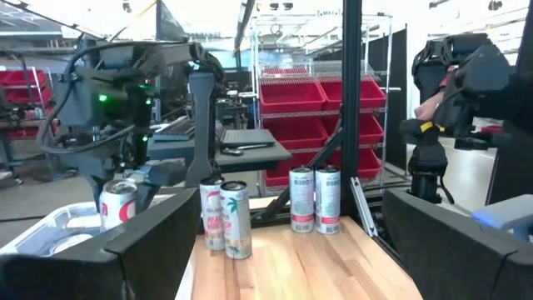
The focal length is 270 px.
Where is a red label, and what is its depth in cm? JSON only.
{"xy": [328, 220], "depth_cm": 62.1}
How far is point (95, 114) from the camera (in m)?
0.34
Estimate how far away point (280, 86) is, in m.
2.44
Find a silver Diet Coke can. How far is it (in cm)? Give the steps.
Location: (119, 192)
Edge pixels: (100, 204), (135, 204)
Apparent size = 135 - 100 = 35 px
Actual size ~ 4.9 cm
Distance from the camera = focal length * actual size / apparent size = 270 * 4.9 / 35 = 37.8 cm
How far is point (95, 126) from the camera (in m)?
0.34
